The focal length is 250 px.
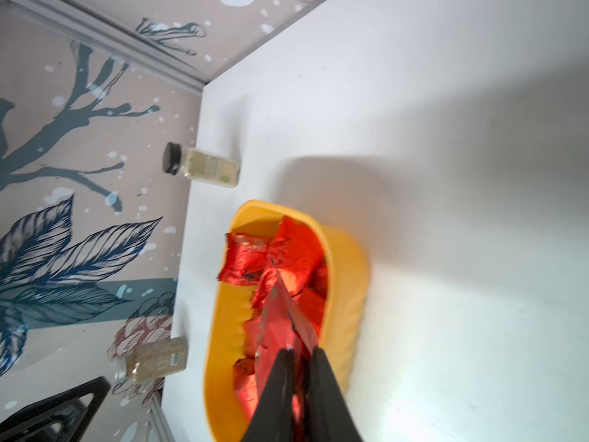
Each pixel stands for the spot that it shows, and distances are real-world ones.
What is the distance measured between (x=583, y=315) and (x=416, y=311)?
85 mm

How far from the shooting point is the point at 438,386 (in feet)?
0.569

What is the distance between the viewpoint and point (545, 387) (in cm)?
13.5

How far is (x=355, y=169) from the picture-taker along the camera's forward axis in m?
0.242

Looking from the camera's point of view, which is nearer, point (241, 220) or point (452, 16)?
point (452, 16)

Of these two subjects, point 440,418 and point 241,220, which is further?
point 241,220

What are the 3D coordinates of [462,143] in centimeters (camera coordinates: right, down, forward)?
(12.1, -5.2, 17.6)

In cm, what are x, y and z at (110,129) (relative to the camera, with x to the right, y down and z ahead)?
(-37.3, -17.3, 50.7)

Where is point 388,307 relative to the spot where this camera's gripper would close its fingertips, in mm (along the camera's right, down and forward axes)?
(76, 17, 110)

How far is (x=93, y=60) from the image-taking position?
18.71 inches

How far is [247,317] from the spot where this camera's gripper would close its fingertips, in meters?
0.220

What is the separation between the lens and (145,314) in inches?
23.39

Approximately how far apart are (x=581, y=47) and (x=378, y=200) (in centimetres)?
14.2

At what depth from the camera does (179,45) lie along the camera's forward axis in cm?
49.6

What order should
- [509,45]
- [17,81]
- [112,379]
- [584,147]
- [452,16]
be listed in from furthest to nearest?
[112,379] > [17,81] > [452,16] > [509,45] > [584,147]

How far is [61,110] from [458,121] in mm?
628

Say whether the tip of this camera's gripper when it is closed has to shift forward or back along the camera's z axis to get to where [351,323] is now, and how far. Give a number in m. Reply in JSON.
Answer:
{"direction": "forward", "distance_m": 0.109}

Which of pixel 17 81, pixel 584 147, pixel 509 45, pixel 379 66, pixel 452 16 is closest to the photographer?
pixel 584 147

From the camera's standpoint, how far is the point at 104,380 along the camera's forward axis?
243 millimetres

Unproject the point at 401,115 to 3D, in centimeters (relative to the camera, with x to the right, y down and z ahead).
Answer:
(9.3, -8.5, 21.2)

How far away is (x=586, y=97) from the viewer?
0.134 meters

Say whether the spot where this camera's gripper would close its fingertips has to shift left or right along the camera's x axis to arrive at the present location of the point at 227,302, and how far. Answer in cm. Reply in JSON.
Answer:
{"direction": "left", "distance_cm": 7.9}

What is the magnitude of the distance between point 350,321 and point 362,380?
57mm

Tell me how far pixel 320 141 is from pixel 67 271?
1.820 ft

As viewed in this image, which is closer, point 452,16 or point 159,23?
point 452,16

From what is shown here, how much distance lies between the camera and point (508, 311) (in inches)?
5.84

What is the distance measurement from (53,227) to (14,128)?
16.7cm
